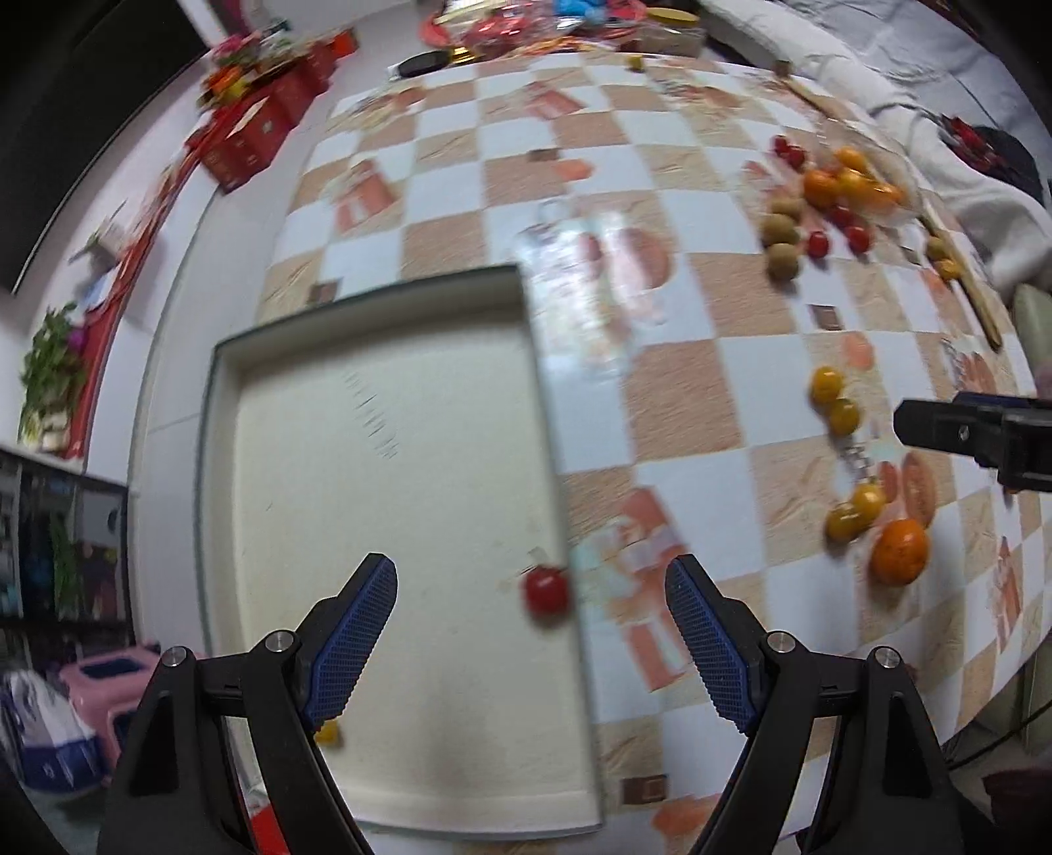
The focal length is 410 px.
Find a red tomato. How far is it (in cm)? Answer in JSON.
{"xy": [546, 589], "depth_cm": 17.2}
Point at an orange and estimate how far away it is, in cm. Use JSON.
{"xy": [820, 185], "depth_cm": 21.1}
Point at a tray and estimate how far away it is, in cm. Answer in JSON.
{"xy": [381, 419], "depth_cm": 21.3}
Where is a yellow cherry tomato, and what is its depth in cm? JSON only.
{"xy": [845, 417], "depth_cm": 17.7}
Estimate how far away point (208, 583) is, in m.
0.171
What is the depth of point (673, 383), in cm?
20.9
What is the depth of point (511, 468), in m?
0.203
